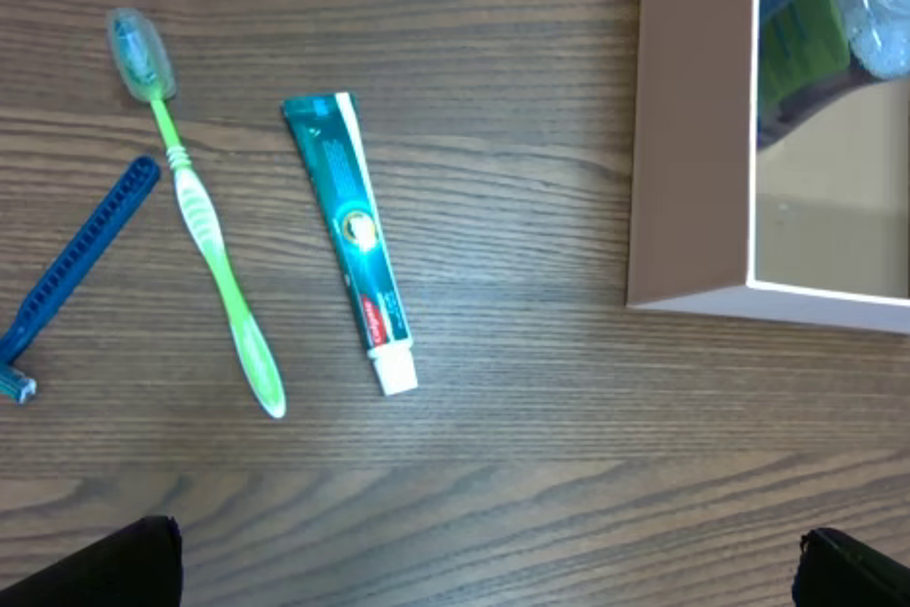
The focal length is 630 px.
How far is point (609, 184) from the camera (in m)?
0.334
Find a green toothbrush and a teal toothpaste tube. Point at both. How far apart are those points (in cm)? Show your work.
Green toothbrush: pixel (140, 57), depth ≈ 26.3 cm
Teal toothpaste tube: pixel (321, 115), depth ≈ 29.3 cm
Gap across the image ≈ 7.1 cm
Depth gap = 29.3 − 26.3 = 3.0 cm
Distance = √(gap across the image² + depth gap²) = √(7.1² + 3.0²) = 7.7 cm
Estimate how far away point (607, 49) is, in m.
0.338
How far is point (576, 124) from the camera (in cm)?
33.1
